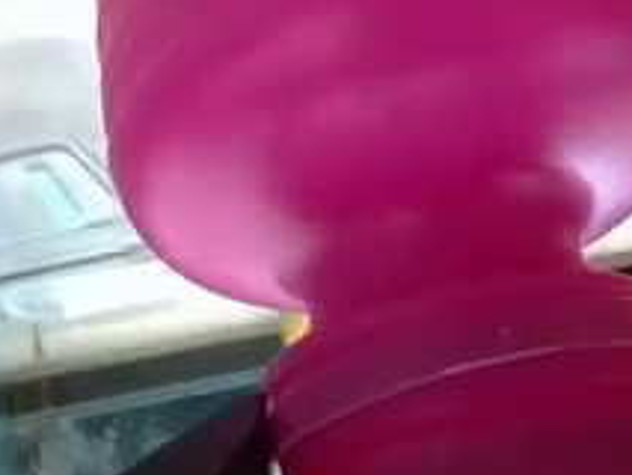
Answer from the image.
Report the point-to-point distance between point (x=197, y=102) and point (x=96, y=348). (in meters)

roughly 0.434 m

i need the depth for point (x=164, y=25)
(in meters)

roughly 0.102 m

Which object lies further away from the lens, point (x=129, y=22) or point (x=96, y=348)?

point (x=96, y=348)

